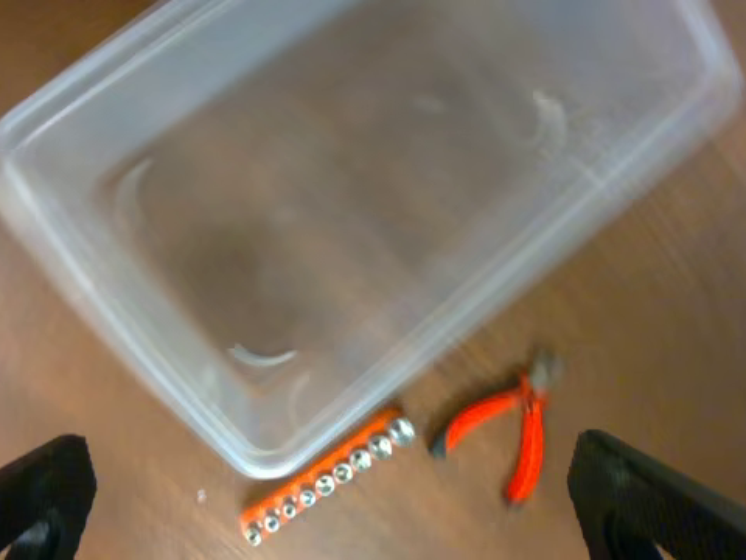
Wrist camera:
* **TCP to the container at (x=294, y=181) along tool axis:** 9.5 in
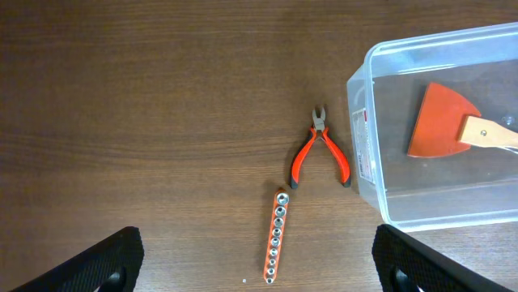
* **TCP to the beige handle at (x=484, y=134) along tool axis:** 9.4 in
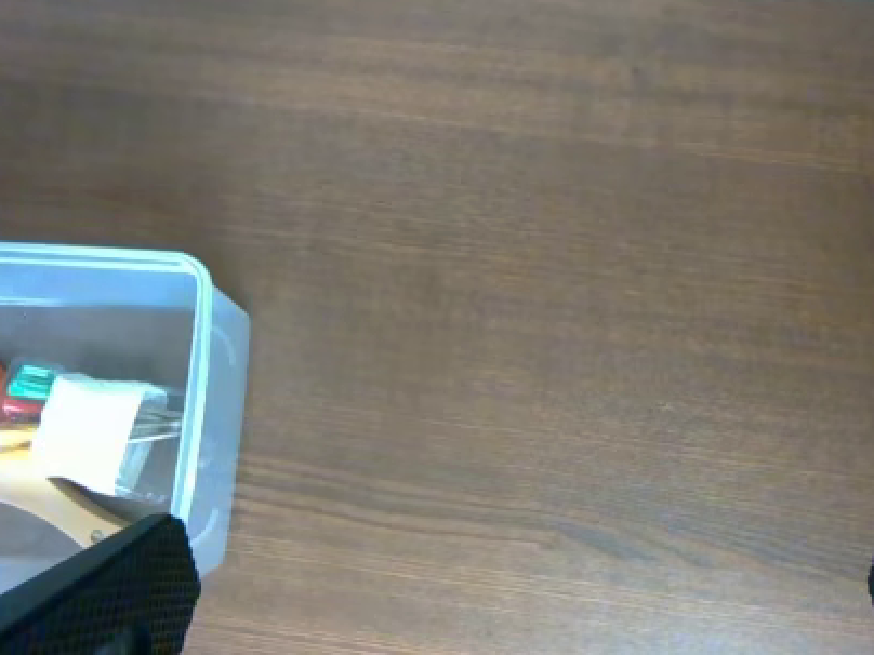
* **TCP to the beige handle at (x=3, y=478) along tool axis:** 10.0 in
